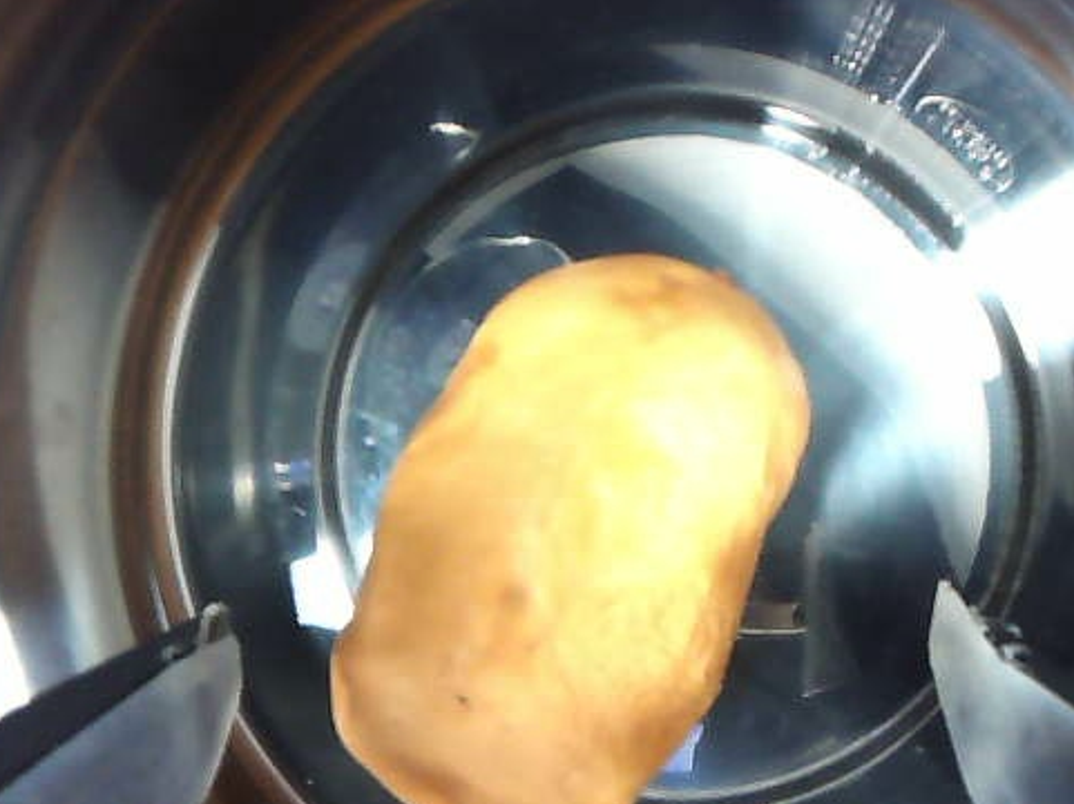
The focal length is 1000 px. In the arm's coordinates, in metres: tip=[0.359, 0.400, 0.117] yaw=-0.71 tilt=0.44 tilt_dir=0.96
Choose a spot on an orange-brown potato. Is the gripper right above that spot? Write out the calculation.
Orange-brown potato: pixel (579, 554)
Going straight down, the gripper lands at: (593, 635)
Gap right in the picture: about -0.001 m
Gap up in the picture: about 0.011 m
Picture right, in the arm's axes = (cos(yaw), sin(yaw)) = (cos(-0.71), sin(-0.71)) = (0.758, -0.652)
Picture up, in the arm's axes = (-sin(yaw), cos(yaw)) = (0.652, 0.758)
Move = gap right * picture right + gap up * picture up = -0.001 * (0.758, -0.652) + 0.011 * (0.652, 0.758) = (0.006, 0.009) m
New position = tip + move = (0.359, 0.400) + (0.006, 0.009) = (0.365, 0.409) m
Distance to move = sqrt(0.006^2 + 0.009^2) = 0.011 m
Lined up (within 0.02 m)? 0.011 < 0.02, so yes
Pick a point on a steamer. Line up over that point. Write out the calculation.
Steamer: pixel (63, 356)
Going straight down, the gripper lands at: (593, 635)
Gap right in the picture: about -0.087 m
Gap up in the picture: about 0.040 m
Picture right, in the arm's axes = (cos(yaw), sin(yaw)) = (cos(-0.71), sin(-0.71)) = (0.758, -0.652)
Picture up, in the arm's axes = (-sin(yaw), cos(yaw)) = (0.652, 0.758)
Move = gap right * picture right + gap up * picture up = -0.087 * (0.758, -0.652) + 0.040 * (0.652, 0.758) = (-0.040, 0.087) m
New position = tip + move = (0.359, 0.400) + (-0.040, 0.087) = (0.319, 0.487) m
Distance to move = sqrt((-0.040)^2 + 0.087^2) = 0.096 m
Lined up already (within 0.02 m)? 0.096 >= 0.02, so no
